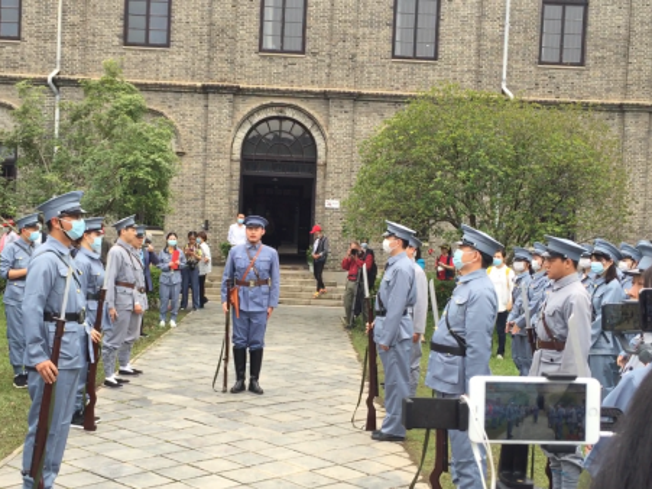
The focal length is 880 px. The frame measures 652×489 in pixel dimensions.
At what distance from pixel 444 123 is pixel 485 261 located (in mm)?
12545

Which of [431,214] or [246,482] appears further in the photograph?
[431,214]

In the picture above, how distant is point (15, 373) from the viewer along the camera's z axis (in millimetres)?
11143

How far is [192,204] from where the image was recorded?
25824mm

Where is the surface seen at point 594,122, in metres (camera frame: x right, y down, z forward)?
(6.35, -2.88, 20.93)

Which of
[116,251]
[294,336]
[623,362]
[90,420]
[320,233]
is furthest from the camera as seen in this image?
[320,233]

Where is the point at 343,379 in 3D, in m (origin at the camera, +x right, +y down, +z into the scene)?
(0.24, 1.89, 12.28)

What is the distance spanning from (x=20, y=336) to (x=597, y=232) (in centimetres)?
1338

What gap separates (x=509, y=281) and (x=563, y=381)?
13.1m

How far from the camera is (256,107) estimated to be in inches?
1028

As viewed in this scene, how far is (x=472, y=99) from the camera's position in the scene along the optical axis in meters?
19.9

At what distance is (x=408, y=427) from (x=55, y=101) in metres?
24.5

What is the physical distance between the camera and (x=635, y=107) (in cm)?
2658

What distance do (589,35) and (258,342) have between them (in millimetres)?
19653

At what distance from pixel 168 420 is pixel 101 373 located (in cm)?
271

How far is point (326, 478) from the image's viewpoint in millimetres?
7398

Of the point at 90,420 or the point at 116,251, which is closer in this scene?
the point at 90,420

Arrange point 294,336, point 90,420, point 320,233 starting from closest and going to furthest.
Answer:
1. point 90,420
2. point 294,336
3. point 320,233

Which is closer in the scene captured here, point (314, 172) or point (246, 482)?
point (246, 482)

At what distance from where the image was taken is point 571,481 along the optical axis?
616cm

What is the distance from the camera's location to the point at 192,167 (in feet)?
84.7

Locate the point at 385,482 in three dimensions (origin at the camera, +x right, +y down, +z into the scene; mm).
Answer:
(496, 1995, 7379)

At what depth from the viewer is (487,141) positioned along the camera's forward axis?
18478 millimetres
